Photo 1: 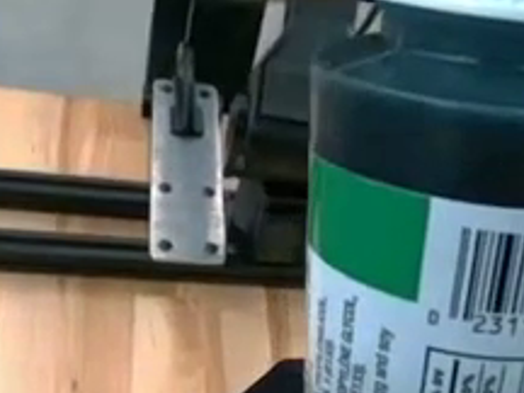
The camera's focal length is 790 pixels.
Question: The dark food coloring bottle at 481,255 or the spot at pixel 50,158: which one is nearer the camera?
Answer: The dark food coloring bottle at 481,255.

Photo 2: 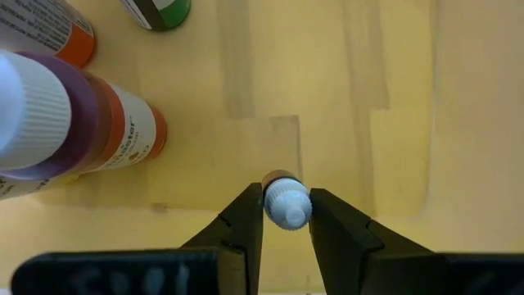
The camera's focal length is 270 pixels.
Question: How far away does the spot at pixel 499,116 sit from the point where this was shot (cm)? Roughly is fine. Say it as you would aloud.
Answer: Seventeen centimetres.

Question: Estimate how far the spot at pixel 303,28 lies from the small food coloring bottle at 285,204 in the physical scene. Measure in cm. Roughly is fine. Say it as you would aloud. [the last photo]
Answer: Eleven centimetres.

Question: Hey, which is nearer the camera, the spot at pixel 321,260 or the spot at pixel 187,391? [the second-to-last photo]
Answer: The spot at pixel 321,260.

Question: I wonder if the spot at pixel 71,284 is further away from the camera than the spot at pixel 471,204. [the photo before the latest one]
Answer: Yes.

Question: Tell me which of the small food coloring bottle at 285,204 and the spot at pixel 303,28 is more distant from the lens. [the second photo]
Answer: The spot at pixel 303,28.

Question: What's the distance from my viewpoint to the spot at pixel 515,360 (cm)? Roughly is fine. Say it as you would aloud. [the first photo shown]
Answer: Seven centimetres.

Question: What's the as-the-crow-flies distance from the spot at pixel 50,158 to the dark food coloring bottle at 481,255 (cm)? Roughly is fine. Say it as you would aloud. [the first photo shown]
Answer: Fifty-six centimetres.

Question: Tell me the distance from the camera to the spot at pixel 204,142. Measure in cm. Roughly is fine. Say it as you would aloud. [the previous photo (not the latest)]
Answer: Sixty-one centimetres.

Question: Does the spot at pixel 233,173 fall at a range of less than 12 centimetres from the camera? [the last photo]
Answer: No.

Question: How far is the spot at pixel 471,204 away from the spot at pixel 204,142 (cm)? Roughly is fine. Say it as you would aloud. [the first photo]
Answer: Fifty-six centimetres.

